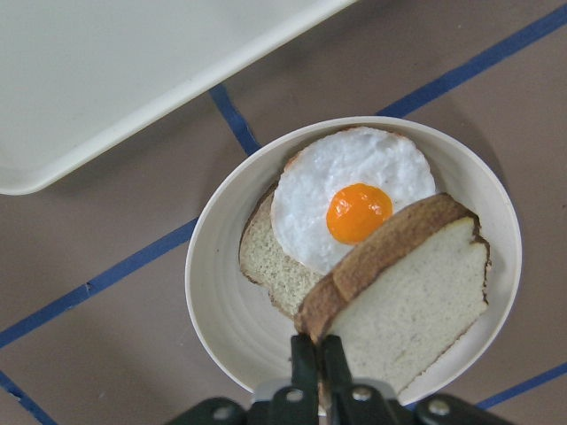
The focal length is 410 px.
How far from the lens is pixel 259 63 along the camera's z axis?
0.223 metres

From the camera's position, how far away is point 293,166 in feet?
0.723

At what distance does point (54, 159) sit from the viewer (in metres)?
0.235

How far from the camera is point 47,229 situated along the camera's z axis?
0.825 ft

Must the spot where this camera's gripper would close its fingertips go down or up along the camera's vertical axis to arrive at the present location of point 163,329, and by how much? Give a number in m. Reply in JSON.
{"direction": "down", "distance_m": 0.022}

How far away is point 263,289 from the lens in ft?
0.875

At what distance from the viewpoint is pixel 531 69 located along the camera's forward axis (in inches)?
9.07

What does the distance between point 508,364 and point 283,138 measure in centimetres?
24.2

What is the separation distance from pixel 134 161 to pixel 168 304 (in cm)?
9.7

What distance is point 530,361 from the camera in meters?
0.303

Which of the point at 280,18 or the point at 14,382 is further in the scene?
the point at 14,382

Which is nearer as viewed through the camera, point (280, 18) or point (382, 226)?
point (382, 226)

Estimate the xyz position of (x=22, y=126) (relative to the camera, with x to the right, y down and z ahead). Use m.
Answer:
(-0.146, -0.048, 0.227)

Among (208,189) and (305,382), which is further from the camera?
(208,189)

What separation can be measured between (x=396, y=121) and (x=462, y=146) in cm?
3.9

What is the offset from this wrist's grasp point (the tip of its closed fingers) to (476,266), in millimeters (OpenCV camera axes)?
(68, -35, 13)

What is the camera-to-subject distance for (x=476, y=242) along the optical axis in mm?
168

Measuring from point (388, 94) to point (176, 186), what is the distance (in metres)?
0.134

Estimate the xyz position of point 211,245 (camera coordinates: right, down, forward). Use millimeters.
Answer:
(-43, 19, 239)

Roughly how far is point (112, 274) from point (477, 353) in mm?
240

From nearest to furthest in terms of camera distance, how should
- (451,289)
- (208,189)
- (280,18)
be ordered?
(451,289)
(280,18)
(208,189)

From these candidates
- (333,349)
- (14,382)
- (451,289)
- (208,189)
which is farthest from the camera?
(14,382)

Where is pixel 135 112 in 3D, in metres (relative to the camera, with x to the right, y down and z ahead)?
(-0.082, -0.055, 0.226)

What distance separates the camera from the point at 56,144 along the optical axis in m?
0.232

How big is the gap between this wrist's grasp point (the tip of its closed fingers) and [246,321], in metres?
0.119

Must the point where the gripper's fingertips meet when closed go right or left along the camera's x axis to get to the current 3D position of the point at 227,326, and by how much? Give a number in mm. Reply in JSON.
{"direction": "left", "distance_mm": 49}

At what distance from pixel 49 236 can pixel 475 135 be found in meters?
0.264
